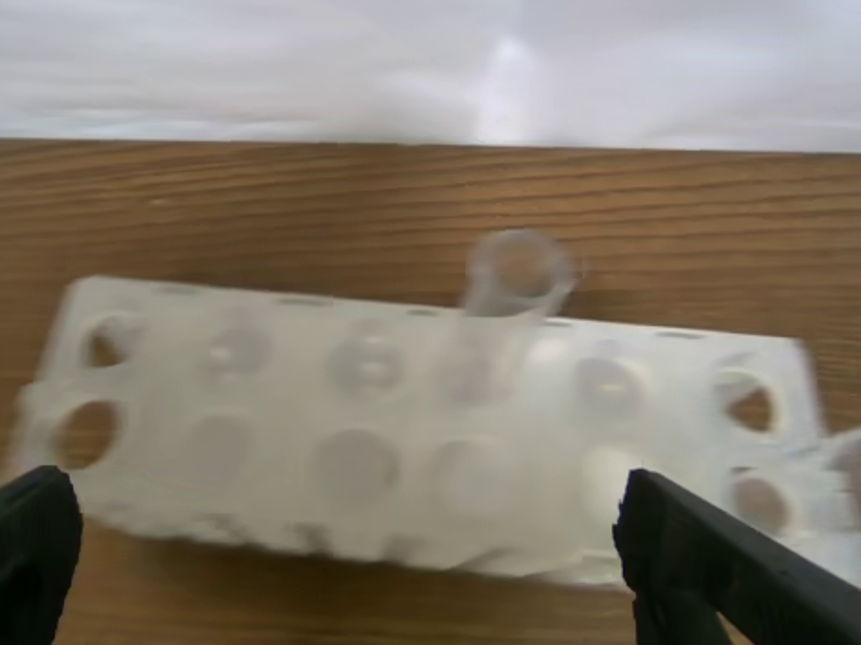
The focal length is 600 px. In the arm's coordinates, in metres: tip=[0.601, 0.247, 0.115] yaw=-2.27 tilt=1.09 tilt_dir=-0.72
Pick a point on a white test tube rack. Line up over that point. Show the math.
White test tube rack: pixel (403, 435)
Spot straight below the gripper: (356, 534)
Gap right in the picture ≈ 0.010 m
Gap up in the picture ≈ 0.022 m
Picture right, in the arm's axes = (cos(yaw), sin(yaw)) = (cos(-2.27), sin(-2.27)) = (-0.644, -0.765)
Picture up, in the arm's axes = (-sin(yaw), cos(yaw)) = (0.765, -0.644)
Move = gap right × picture right + gap up × picture up = 0.010 × (-0.644, -0.765) + 0.022 × (0.765, -0.644) = (0.010, -0.022) m
Goal = tip + move = (0.601, 0.247) + (0.010, -0.022) = (0.611, 0.225) m
Distance to move = √(0.010² + (-0.022)²) = 0.024 m
Already lined up (within 0.02 m)? 0.024 ≥ 0.02, so no
